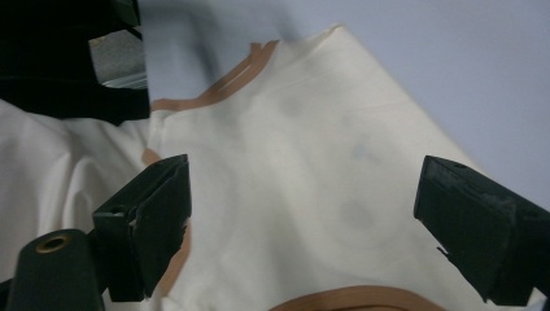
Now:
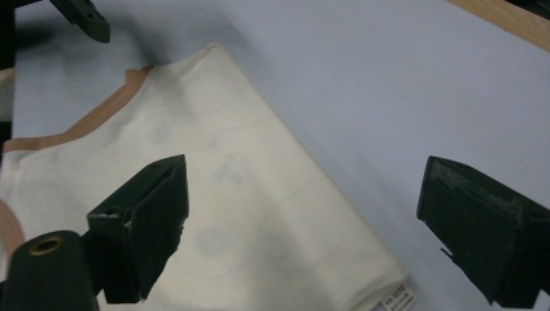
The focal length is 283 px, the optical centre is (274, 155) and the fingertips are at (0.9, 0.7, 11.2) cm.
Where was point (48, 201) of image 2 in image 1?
[197, 158]
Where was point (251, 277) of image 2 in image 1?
[398, 254]
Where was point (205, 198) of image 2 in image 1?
[345, 174]
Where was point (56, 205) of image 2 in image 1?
[206, 162]
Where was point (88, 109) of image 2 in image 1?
[218, 77]
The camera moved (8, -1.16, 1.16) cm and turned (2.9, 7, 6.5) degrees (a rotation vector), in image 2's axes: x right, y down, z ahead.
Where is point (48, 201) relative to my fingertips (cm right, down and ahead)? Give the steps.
In image 1: (197, 158)
Lens distortion: small
Without the rotation = (197, 158) rotated by (-2.9, -7, -6.5) degrees = (160, 184)
Shift in x = 160 - 48 = 112 px
Pixels from centre = 160 - 274 = -114 px
Depth = (focal length * move right - pixels from centre * move ahead) / shift = (283 * 8 - (-114) * 1.16) / 112 = (2264 - (-132.24)) / 112 = 2396.24 / 112 = 21.4 cm
Right of the camera ≈ -17.3 cm
Down from the camera ≈ 3.5 cm
From the fingertips = (right, down, depth) - fingertips = (-17.3, 3.5, 21.4) - (0.9, 0.7, 11.2) = (-18.2, 2.8, 10.2) cm
Would the fingertips close on that exact spot? no
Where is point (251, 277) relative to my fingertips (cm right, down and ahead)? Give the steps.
In image 1: (398, 254)
Lens distortion: small
Without the rotation = (398, 254) rotated by (-2.9, -7, -6.5) degrees = (371, 253)
Shift in x = 371 - 251 = 120 px
Pixels from centre = 371 - 274 = 97 px
Depth = (focal length * move right - pixels from centre * move ahead) / shift = (283 * 8 - 97 * 1.16) / 120 = (2264 - 112.52) / 120 = 2151.48 / 120 = 17.9 cm
Right of the camera = (x - centre x) * depth / focal length = (251 - 274) * 17.9 / 283 = -1.5 cm
Down from the camera = (y - centre y) * depth / focal length = (277 - 155) * 17.9 / 283 = 7.7 cm
From the fingertips = (right, down, depth) - fingertips = (-1.5, 7.7, 17.9) - (0.9, 0.7, 11.2) = (-2.4, 7.0, 6.7) cm
Would the fingertips close on that exact spot? no
